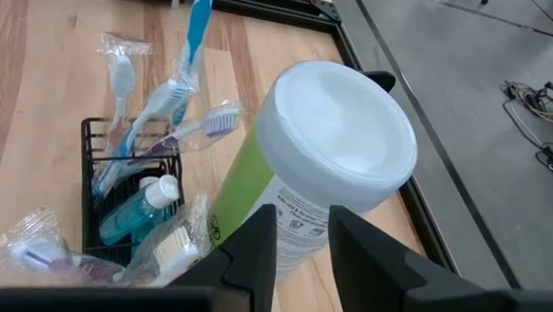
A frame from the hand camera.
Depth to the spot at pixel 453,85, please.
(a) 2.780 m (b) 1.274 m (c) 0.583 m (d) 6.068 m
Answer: (a) 2.780 m
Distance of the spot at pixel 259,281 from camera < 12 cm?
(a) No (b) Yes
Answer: (b) Yes
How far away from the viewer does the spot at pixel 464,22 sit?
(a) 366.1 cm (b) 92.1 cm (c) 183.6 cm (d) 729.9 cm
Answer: (a) 366.1 cm
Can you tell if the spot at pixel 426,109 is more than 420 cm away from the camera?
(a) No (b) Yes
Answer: (a) No
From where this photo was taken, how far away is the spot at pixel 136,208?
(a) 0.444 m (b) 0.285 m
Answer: (b) 0.285 m
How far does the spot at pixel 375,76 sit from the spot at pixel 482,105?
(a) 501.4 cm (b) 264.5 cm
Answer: (b) 264.5 cm
